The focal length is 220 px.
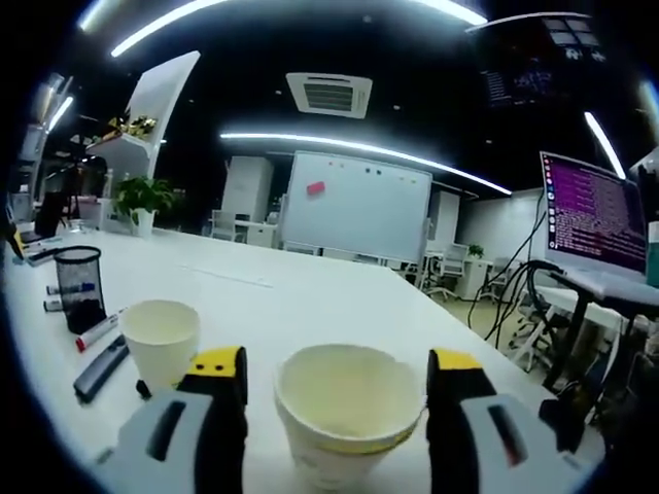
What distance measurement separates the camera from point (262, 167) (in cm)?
552.2

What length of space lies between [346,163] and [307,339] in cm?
119.9

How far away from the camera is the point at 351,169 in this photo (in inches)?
50.88

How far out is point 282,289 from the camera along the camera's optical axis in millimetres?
503

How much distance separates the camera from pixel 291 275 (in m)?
0.65

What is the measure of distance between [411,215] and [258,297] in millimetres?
1115

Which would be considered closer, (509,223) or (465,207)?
(509,223)

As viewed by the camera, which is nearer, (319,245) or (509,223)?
(319,245)

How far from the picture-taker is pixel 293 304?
42.9 centimetres

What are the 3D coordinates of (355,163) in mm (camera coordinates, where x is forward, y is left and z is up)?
(1289, -103, 530)

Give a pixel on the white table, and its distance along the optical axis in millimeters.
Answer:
[278,309], 387 millimeters

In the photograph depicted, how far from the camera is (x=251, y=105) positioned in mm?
2703

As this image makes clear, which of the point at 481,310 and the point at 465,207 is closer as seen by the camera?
the point at 481,310

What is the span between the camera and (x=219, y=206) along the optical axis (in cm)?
556.4

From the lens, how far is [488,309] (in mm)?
3050

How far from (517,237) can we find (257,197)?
21.834 feet

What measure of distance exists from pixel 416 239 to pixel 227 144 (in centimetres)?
549.2

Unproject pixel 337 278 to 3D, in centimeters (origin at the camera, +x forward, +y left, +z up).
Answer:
(71.8, 0.7, -10.3)
